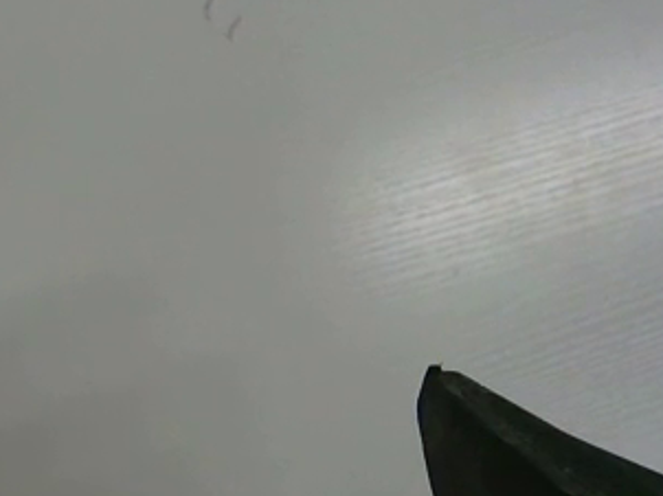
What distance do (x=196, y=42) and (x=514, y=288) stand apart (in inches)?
7.64

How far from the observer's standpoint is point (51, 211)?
41.1cm

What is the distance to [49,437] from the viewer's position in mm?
408

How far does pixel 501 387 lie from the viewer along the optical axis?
1.397 ft

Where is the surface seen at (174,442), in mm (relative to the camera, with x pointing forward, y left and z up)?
(413, 77, -95)

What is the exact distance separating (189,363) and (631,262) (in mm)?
216

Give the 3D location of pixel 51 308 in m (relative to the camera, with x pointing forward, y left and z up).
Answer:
(0.409, 0.138, -0.030)

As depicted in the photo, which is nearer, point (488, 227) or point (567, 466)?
point (567, 466)

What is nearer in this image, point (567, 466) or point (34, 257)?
point (567, 466)

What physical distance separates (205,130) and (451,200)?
12.3 centimetres

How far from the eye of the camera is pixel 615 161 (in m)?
0.433

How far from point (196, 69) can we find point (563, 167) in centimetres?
18.2

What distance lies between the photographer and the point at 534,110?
16.95 inches

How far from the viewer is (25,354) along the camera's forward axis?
0.408 metres

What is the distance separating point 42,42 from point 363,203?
17.6 centimetres

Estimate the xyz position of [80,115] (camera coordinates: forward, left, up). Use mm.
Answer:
(413, 123, 65)

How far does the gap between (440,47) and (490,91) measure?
0.105 ft

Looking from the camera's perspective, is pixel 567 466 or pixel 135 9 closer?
pixel 567 466

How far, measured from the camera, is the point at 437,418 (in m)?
0.142

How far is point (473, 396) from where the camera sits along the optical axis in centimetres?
12.9

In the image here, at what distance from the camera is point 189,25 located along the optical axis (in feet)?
1.372
